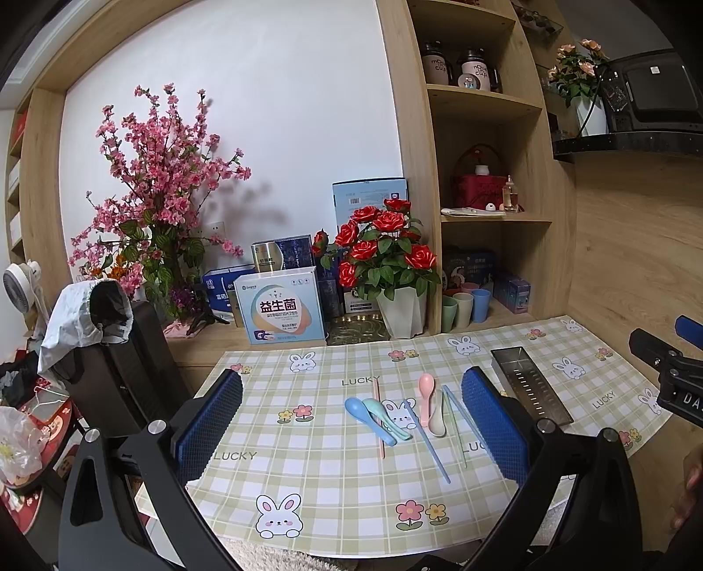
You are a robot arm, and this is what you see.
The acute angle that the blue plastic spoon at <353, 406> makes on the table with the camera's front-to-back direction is 34 deg.
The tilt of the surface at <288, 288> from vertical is 3 deg.
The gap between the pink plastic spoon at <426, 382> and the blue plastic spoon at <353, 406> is 62 mm.
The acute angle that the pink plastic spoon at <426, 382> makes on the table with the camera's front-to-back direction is 11 deg.
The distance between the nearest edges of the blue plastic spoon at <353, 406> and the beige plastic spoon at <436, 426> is 72 mm.
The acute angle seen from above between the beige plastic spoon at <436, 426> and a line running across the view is 79 deg.
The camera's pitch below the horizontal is 18 deg.
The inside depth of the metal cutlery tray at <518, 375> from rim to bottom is 32 mm.
